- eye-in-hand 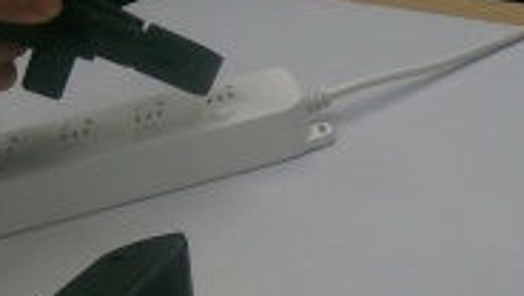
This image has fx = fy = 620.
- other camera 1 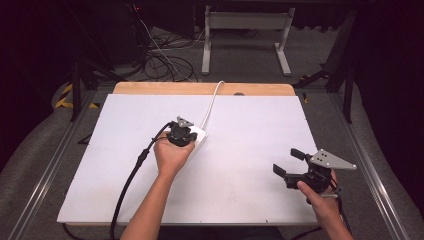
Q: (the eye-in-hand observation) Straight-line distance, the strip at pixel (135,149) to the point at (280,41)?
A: 22.8 centimetres
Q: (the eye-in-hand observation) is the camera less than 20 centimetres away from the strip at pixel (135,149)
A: Nope
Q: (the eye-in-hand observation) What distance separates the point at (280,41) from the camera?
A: 54.1 centimetres
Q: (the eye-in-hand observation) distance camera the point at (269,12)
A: 61.5 centimetres
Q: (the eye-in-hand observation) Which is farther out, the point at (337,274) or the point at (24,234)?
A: The point at (24,234)
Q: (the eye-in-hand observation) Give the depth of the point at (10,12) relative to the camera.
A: 28.8 centimetres
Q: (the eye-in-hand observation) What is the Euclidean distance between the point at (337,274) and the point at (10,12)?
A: 17.4 centimetres
